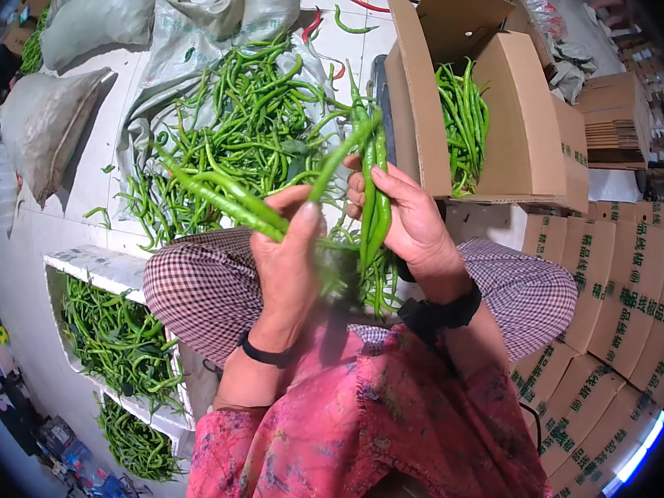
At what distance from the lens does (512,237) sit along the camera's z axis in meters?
0.703

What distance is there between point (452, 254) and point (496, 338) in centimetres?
13.9

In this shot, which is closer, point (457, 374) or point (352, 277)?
point (457, 374)

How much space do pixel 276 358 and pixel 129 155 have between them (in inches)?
29.07

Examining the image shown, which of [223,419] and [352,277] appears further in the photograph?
[352,277]

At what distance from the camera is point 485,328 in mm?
265

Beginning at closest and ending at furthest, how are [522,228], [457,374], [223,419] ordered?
[223,419] → [457,374] → [522,228]

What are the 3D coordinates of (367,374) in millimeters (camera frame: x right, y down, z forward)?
(42, 147, 270)

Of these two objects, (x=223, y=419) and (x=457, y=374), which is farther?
(x=457, y=374)

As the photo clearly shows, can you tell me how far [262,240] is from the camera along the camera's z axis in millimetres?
247

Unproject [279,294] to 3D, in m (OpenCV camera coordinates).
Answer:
(-0.051, 0.045, 0.244)

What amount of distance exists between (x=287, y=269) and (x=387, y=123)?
0.464 m

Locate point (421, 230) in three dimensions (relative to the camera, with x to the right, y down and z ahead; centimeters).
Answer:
(9.2, -1.8, 25.1)

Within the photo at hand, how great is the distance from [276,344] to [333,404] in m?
0.095

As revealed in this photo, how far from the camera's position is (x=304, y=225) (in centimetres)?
23.9

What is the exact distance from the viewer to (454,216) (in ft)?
2.243

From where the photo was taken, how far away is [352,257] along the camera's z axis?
69.4cm

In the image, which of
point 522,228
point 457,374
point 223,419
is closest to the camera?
point 223,419

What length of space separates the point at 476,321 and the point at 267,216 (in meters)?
0.270

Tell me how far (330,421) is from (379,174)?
10.22 inches

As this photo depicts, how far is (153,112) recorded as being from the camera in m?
0.554

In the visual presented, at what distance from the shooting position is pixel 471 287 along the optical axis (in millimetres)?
272

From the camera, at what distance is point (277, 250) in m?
0.247
